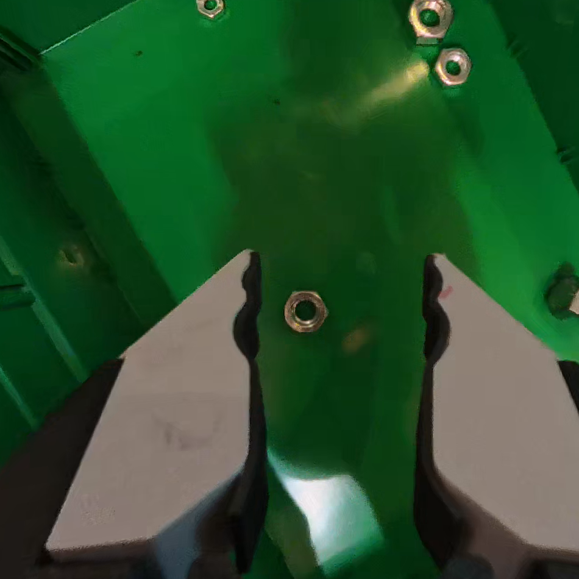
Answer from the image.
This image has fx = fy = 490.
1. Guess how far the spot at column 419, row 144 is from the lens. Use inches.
7.6 inches
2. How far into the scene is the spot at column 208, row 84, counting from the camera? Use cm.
19.9 centimeters
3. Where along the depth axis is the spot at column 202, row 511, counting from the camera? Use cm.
6.8 centimeters
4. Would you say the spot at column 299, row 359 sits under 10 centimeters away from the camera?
No
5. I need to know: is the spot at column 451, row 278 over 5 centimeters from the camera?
Yes
